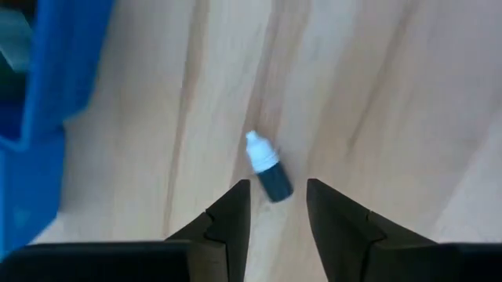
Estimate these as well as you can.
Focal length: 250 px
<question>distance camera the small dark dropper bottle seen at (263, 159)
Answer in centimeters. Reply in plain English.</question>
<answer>The depth of the small dark dropper bottle seen at (263, 159) is 16 cm.</answer>
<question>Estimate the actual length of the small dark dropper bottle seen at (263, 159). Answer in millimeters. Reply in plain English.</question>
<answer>The true length of the small dark dropper bottle seen at (263, 159), not its pixel size, is 52 mm.</answer>
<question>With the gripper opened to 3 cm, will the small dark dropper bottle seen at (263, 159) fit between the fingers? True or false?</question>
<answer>true</answer>
